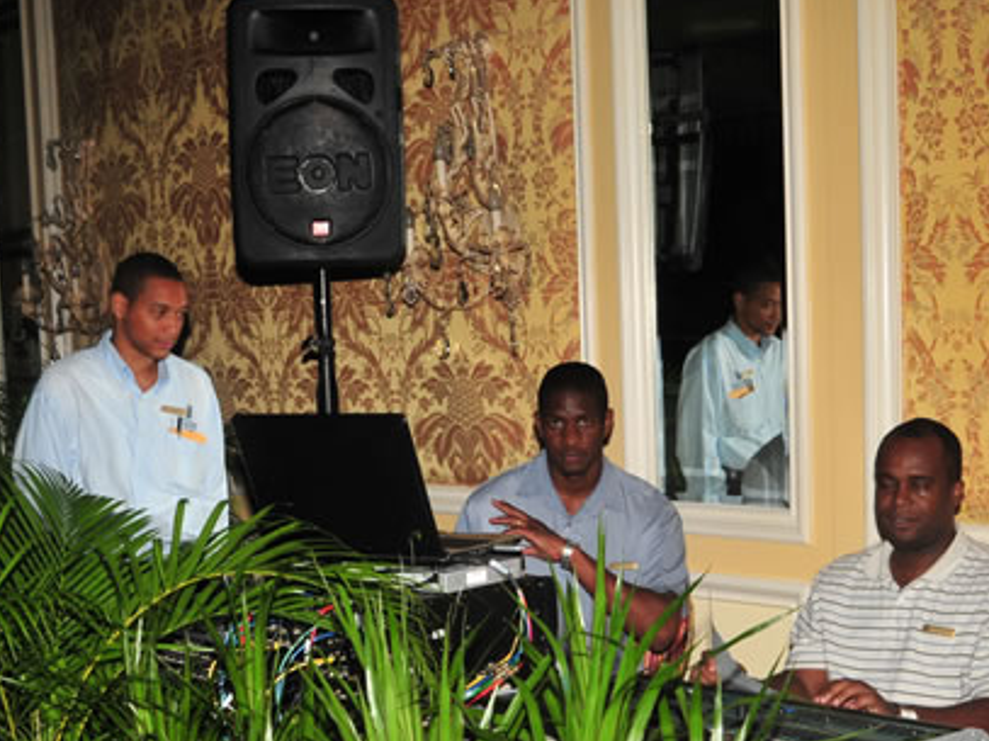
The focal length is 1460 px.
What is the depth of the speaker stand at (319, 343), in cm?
398.6
